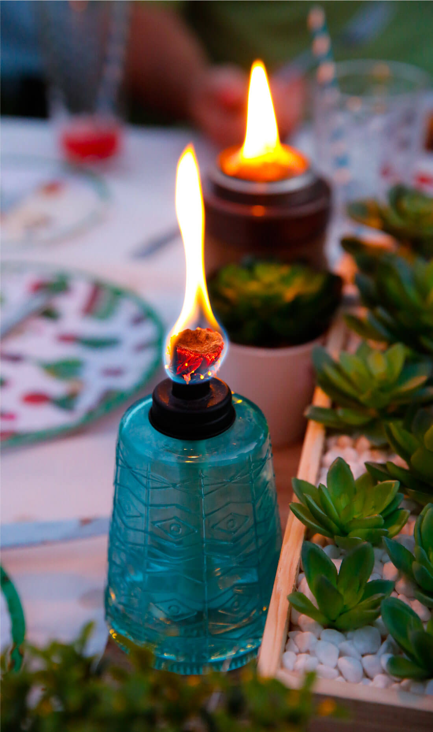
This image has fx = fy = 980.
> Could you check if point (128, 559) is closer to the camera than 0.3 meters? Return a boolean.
False
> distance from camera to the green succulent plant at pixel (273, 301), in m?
That's 0.656 meters.
